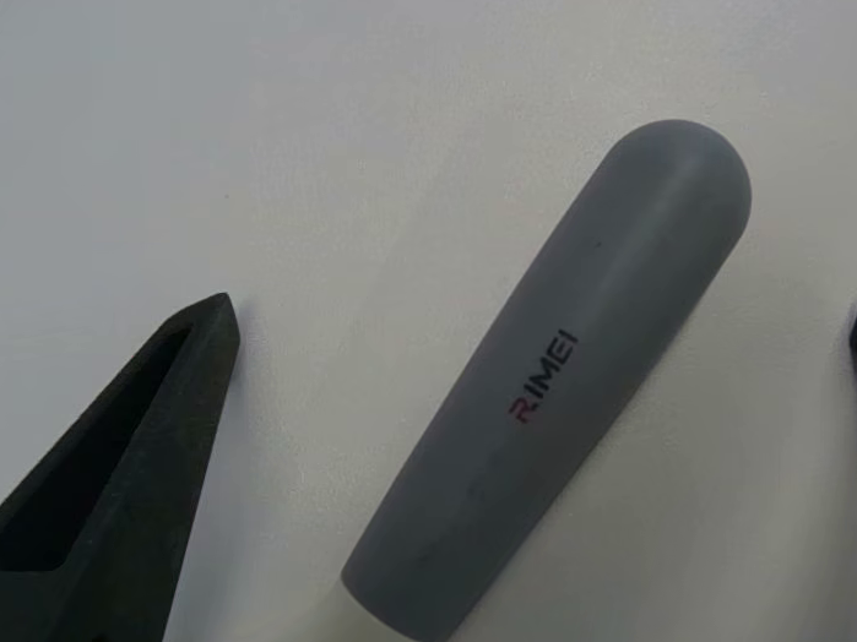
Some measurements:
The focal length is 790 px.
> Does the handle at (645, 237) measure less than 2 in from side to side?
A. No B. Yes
B
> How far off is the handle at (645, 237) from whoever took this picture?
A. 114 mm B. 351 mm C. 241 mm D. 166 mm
A
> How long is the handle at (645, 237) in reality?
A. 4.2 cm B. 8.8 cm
B
